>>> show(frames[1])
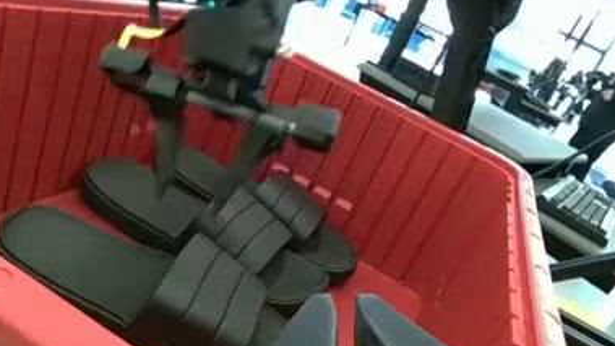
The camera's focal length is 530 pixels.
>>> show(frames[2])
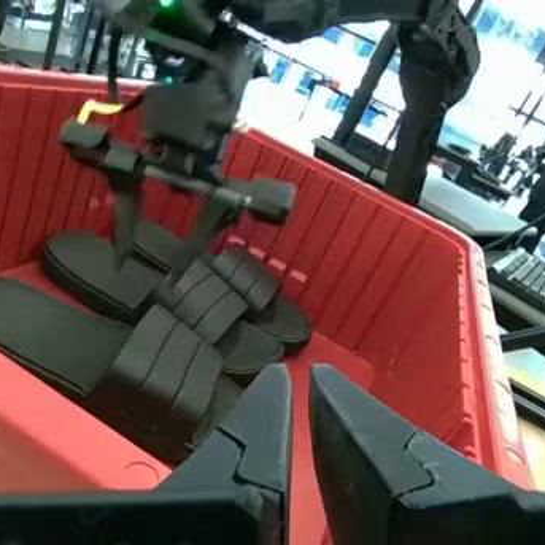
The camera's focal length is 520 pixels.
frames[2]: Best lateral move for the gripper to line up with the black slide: left.
